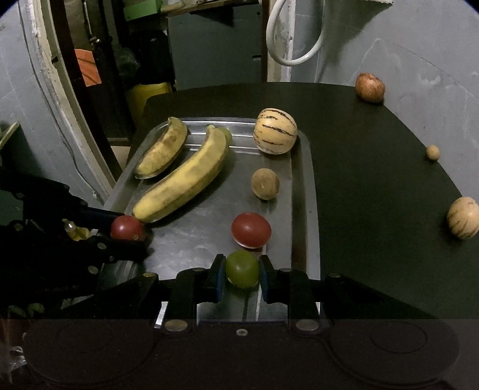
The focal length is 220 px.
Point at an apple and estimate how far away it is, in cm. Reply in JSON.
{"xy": [370, 88], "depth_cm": 33.8}
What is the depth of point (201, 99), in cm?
35.4
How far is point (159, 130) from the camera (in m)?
0.28
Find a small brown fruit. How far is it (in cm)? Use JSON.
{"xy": [265, 184], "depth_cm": 20.3}
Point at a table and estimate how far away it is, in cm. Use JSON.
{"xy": [374, 195], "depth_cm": 22.6}
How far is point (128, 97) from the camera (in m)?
1.30
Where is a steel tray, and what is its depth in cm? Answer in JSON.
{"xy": [192, 240], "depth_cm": 19.7}
